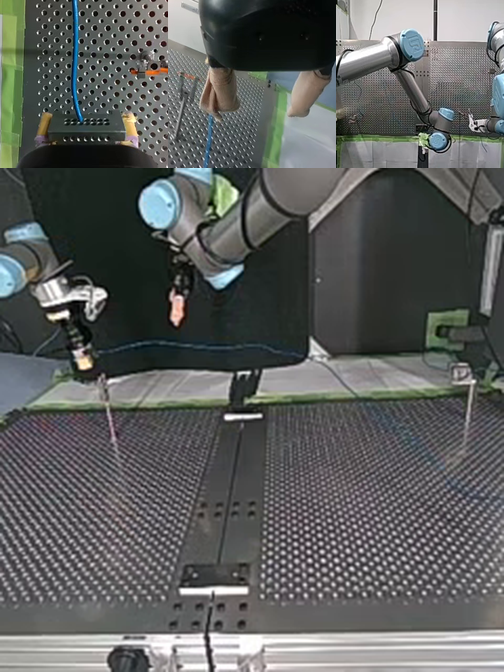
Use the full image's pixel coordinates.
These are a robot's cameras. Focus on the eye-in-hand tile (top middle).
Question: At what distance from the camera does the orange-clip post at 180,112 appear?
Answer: 41.8cm

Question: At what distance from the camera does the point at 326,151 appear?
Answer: 61.0cm

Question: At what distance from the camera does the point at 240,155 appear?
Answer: 47.7cm

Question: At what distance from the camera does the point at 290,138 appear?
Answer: 58.8cm

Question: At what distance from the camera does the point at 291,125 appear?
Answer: 63.7cm

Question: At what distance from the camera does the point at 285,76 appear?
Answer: 89.7cm

